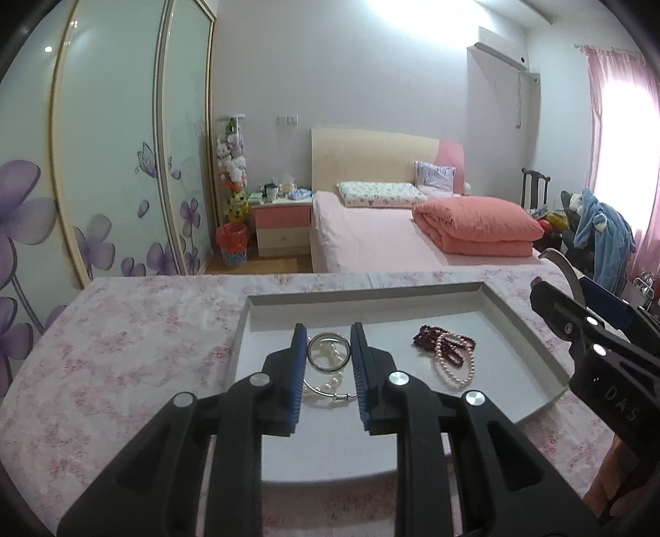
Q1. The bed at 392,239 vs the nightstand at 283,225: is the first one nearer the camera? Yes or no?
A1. Yes

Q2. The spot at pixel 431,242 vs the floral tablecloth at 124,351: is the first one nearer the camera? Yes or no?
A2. No

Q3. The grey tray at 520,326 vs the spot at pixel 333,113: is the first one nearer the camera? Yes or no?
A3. Yes

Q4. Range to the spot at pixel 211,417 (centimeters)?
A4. Around 6.1 centimeters

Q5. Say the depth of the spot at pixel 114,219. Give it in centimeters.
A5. Around 78.1 centimeters

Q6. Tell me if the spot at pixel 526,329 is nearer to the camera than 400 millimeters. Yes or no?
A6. Yes

